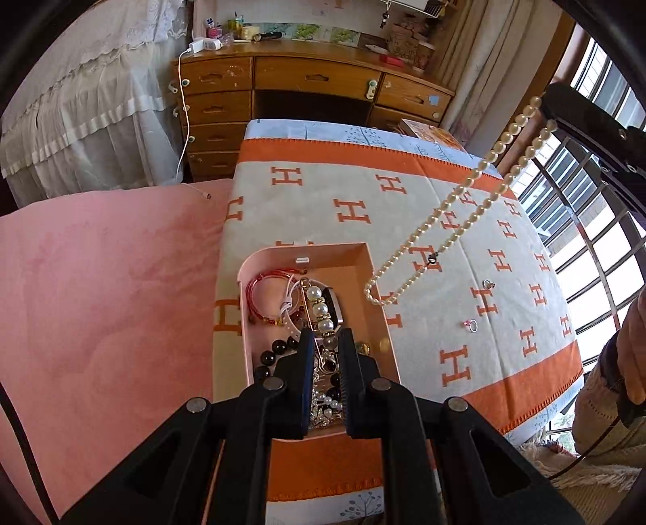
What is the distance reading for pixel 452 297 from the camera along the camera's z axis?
0.300 metres

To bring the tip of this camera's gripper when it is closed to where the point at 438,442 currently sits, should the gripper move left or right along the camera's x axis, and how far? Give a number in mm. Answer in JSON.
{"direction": "right", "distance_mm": 36}

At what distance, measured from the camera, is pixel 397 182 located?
39.6 cm

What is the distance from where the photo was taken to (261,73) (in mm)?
700

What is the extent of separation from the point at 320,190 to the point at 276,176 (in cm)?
7.1

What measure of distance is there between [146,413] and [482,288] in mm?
550

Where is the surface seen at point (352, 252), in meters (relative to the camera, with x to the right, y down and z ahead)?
(0.033, -0.024, 0.266)

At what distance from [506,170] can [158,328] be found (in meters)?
1.272

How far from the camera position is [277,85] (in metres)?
0.756

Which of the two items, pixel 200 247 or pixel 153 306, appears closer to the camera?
pixel 153 306

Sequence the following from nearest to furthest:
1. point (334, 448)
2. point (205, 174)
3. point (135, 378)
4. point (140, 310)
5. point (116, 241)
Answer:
point (334, 448), point (135, 378), point (140, 310), point (116, 241), point (205, 174)

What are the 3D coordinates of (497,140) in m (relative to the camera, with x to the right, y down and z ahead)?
(0.740, -0.562, 0.737)

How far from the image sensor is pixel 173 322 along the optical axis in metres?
0.350

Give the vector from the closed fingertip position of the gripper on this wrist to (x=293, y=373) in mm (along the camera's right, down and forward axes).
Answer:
(-10, 1, -46)

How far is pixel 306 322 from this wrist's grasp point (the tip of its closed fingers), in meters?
0.108

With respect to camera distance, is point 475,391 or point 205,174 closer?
point 475,391

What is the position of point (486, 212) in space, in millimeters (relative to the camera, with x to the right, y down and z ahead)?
(335, -126, 414)

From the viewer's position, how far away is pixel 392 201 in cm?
36.9

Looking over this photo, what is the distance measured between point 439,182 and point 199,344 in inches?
20.40

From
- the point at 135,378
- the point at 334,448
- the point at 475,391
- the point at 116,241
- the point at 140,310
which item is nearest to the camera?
the point at 334,448

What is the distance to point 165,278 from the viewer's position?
38.2cm

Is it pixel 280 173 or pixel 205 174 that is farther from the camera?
pixel 205 174

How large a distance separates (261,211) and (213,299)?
17.2 cm

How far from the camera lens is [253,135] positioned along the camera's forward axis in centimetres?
40.7

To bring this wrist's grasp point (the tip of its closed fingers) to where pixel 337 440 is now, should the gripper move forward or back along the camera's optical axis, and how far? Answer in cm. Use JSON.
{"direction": "forward", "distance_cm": 7.1}

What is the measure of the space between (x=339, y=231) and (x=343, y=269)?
5.9 cm

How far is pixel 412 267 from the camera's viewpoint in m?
0.311
